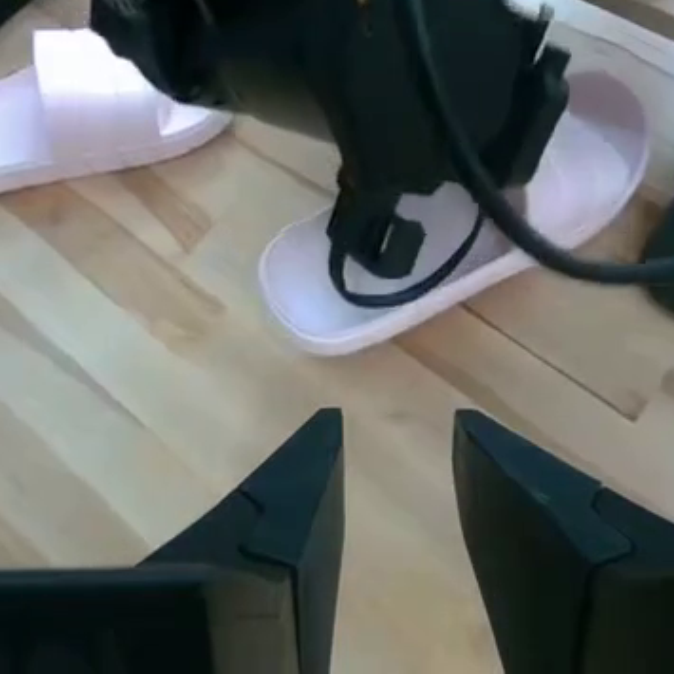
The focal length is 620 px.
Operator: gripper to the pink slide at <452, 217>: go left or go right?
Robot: Hmm, right.
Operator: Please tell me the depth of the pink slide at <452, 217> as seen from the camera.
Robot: The depth is 0.327 metres.
